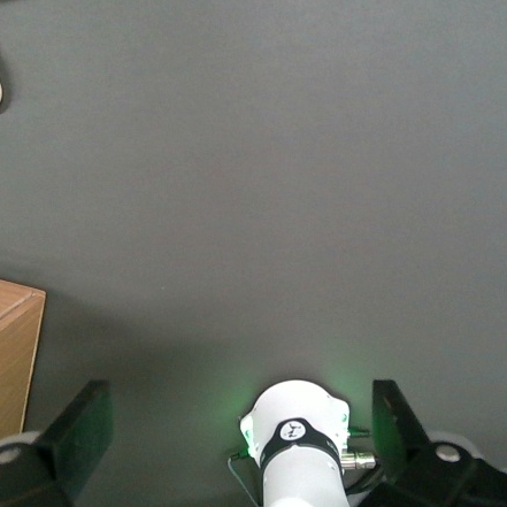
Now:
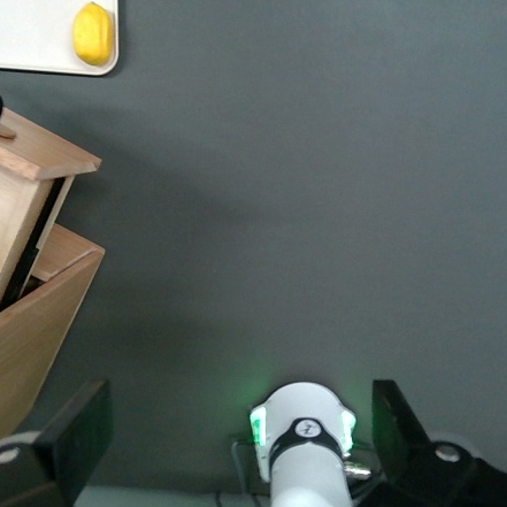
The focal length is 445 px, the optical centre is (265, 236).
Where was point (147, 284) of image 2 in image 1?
[98, 317]
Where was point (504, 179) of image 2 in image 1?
[440, 123]
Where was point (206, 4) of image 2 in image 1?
[77, 12]
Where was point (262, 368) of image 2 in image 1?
[240, 376]
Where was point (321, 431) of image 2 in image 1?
[306, 431]
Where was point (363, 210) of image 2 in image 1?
[301, 190]
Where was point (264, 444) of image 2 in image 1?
[255, 455]
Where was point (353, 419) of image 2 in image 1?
[346, 408]
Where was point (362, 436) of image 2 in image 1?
[360, 423]
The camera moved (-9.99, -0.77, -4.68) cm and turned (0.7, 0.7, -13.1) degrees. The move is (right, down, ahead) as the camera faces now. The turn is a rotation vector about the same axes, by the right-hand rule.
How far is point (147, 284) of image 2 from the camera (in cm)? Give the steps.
Same point in image 1: (98, 317)
Lens distortion: small
Corrected for the turn = (98, 317) rotated by (-0.7, -0.7, 13.1) degrees = (77, 282)
Parallax in x = 77 − 147 = -70 px
Pixels from centre = 77 − 265 = -188 px
Depth = (focal length × move right − pixels from centre × move ahead) / parallax = (445 × (-9.99) − (-188) × (-4.68)) / (-70) = (-4445.55 − 879.84) / (-70) = -5325.39 / (-70) = 76.1 cm
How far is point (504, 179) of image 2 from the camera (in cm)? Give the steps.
Same point in image 1: (440, 123)
Lens distortion: small
Corrected for the turn = (440, 123) rotated by (-0.7, -0.7, 13.1) degrees = (454, 171)
Parallax in x = 454 − 504 = -50 px
Pixels from centre = 454 − 265 = 189 px
Depth = (focal length × move right − pixels from centre × move ahead) / parallax = (445 × (-9.99) − 189 × (-4.68)) / (-50) = (-4445.55 − (-884.52)) / (-50) = -3561.03 / (-50) = 71.2 cm
